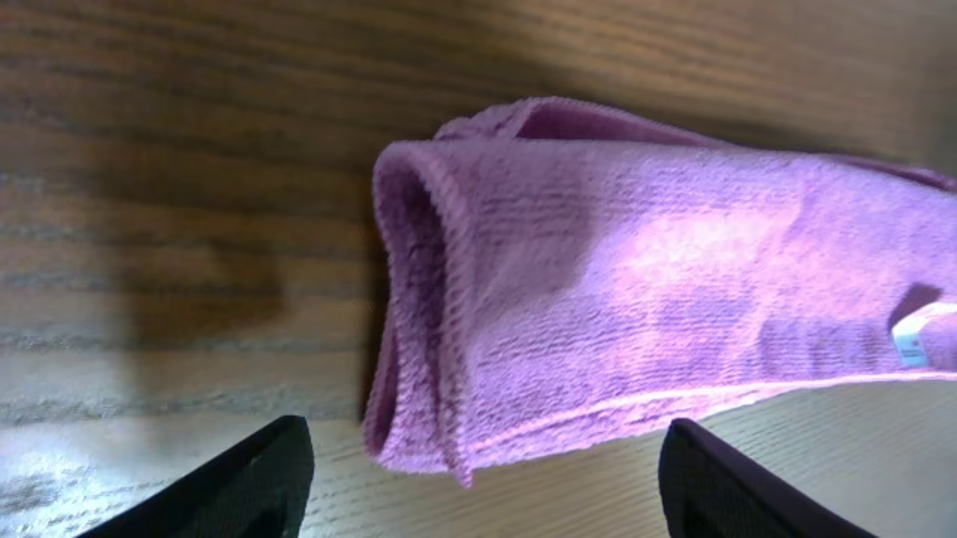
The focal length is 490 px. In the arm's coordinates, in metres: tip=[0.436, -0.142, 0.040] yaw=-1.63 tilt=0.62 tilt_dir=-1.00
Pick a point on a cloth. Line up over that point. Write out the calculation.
Cloth: at (652, 274)
Where the gripper would land: (450, 419)
Gap right in the picture ≈ 0.068 m
Gap up in the picture ≈ 0.028 m
Picture right, in the arm's axes = (cos(yaw), sin(yaw)) = (cos(-1.63), sin(-1.63)) = (-0.059, -0.998)
Picture up, in the arm's axes = (-sin(yaw), cos(yaw)) = (0.998, -0.059)
Move = gap right · picture right + gap up · picture up = 0.068 · (-0.059, -0.998) + 0.028 · (0.998, -0.059) = (0.024, -0.070) m
New position = tip + move = (0.436, -0.142) + (0.024, -0.070) = (0.460, -0.212) m
Length of the move = √(0.024² + (-0.070)²) = 0.074 m
Lined up before the move (within 0.02 m)? 0.074 ≥ 0.02, so no
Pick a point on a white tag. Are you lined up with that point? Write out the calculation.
White tag: at (905, 331)
Where the gripper would land: (450, 419)
Gap right in the picture ≈ 0.237 m
Gap up in the picture ≈ -0.006 m, ignoring height (the point only appears above the landing spot because of the viewpoint)
Picture right, in the arm's axes = (cos(yaw), sin(yaw)) = (cos(-1.63), sin(-1.63)) = (-0.059, -0.998)
Picture up, in the arm's axes = (-sin(yaw), cos(yaw)) = (0.998, -0.059)
Move = gap right · picture right + gap up · picture up = 0.237 · (-0.059, -0.998) + (-0.006) · (0.998, -0.059) = (-0.020, -0.236) m
New position = tip + move = (0.436, -0.142) + (-0.020, -0.236) = (0.416, -0.378) m
Length of the move = √((-0.020)² + (-0.236)²) = 0.237 m
Lined up (within 0.02 m)? 0.237 ≥ 0.02, so no
